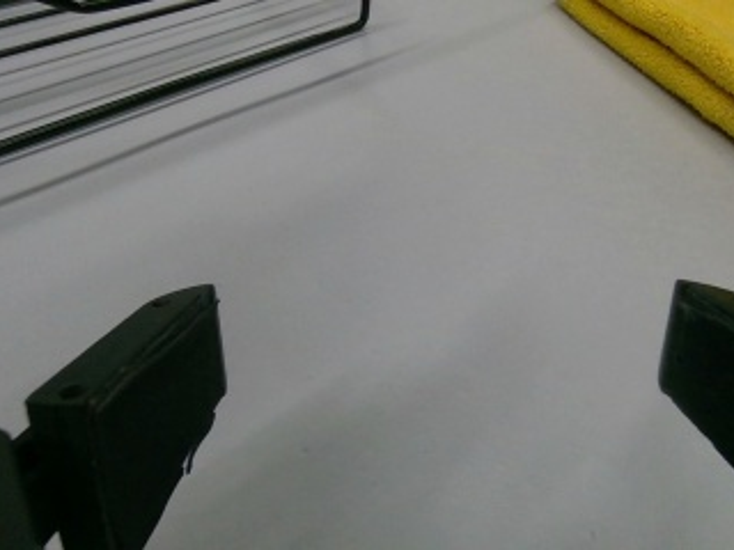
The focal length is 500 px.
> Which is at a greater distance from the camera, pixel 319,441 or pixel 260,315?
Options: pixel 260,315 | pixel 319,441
pixel 260,315
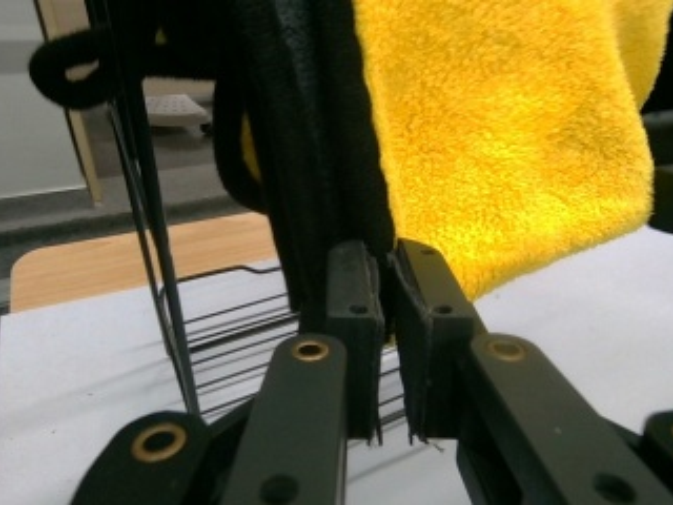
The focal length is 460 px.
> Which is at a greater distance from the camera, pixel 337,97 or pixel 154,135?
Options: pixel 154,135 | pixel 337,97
pixel 154,135
